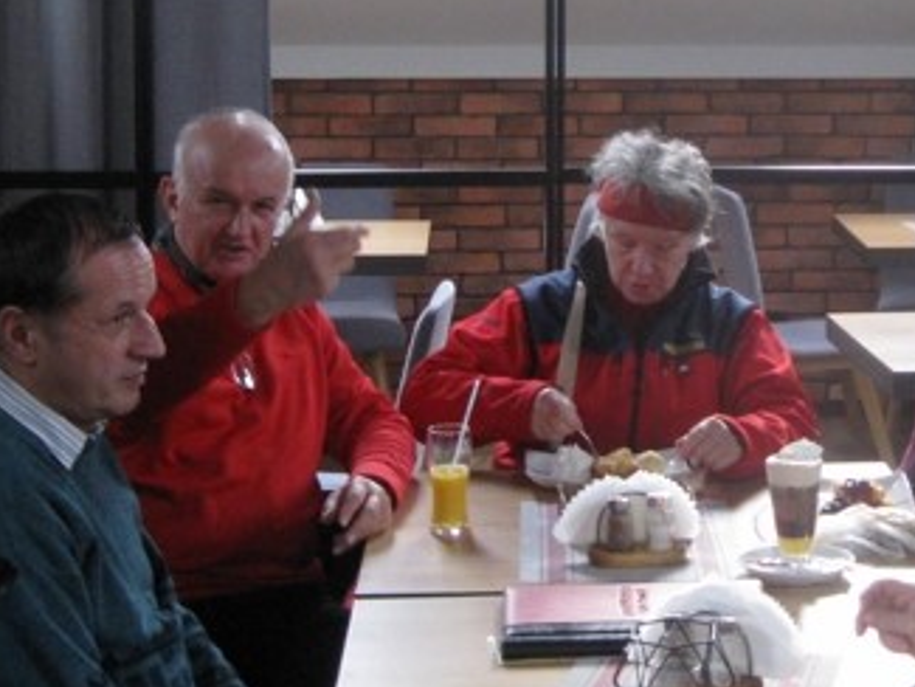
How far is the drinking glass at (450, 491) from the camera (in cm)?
304.7
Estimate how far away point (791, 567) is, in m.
2.78
